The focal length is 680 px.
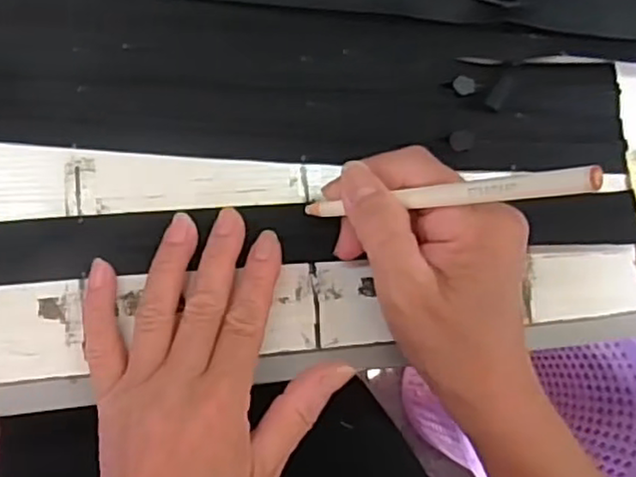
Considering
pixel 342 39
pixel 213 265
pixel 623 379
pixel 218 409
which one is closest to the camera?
pixel 218 409

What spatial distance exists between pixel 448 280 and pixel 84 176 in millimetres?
175

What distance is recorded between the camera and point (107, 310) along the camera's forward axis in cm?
30.1

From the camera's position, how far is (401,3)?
1.221 ft

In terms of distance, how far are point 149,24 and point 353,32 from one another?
10.5 cm

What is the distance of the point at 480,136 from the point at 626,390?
0.703 meters

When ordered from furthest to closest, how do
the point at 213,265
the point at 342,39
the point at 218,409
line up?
the point at 342,39 > the point at 213,265 > the point at 218,409

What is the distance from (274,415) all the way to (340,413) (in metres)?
0.237

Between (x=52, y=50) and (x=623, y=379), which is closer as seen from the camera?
(x=52, y=50)

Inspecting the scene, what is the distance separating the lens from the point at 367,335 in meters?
0.348

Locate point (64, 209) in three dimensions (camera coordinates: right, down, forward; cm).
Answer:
(-12.3, -1.4, 31.4)

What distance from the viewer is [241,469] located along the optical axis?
28.7 centimetres

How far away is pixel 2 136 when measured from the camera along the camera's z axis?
31.1 cm

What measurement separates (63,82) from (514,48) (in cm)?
23.3

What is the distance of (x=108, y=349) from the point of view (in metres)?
0.299

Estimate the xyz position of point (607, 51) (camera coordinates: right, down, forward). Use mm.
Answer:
(150, -99, 398)

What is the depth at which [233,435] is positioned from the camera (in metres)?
0.285

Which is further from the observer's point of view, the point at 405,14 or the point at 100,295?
the point at 405,14

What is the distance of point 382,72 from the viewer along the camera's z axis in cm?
35.8

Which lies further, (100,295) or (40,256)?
(40,256)

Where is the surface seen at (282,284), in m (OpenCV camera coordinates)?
(-0.019, 0.023, 0.341)

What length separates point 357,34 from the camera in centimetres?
36.4

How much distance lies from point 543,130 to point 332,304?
145 mm
